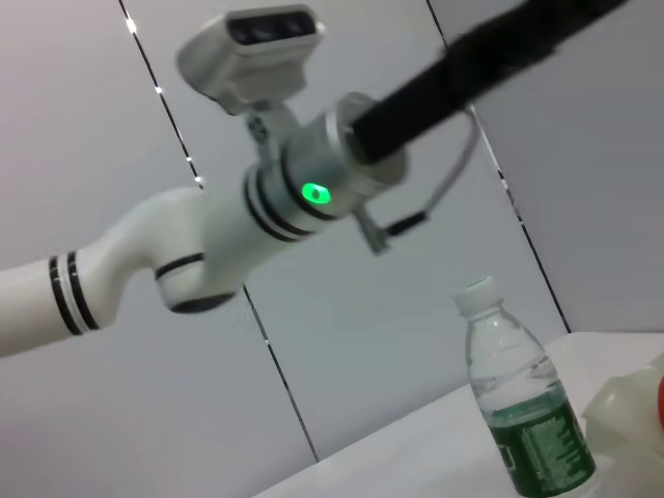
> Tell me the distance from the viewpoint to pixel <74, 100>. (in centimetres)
79.2 centimetres
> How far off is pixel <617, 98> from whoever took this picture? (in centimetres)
66.2 centimetres
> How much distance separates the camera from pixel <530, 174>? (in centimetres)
84.2 centimetres
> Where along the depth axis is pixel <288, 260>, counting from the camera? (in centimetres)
83.8 centimetres
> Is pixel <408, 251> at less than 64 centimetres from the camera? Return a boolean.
False
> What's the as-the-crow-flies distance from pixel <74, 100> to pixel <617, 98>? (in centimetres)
63.6 centimetres
